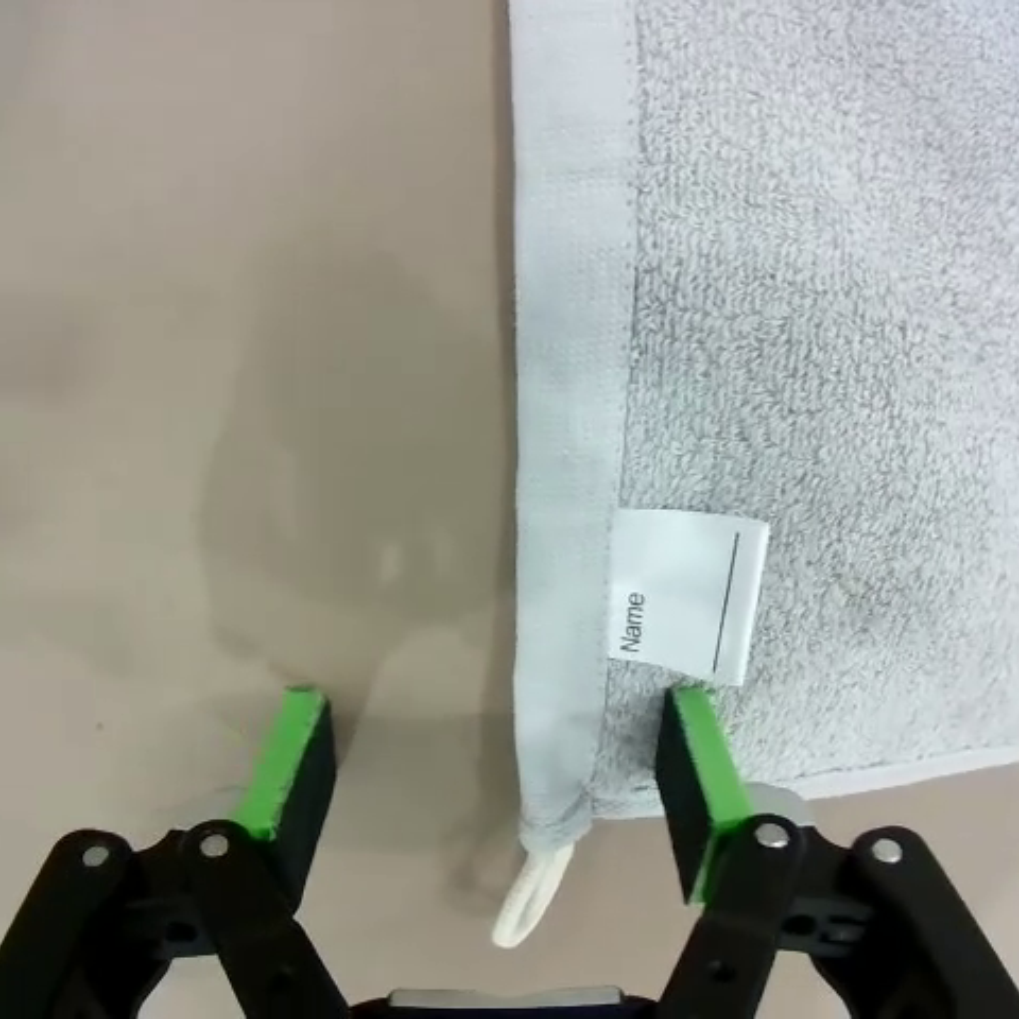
* **the white name label grip opening:** 1.1 inches
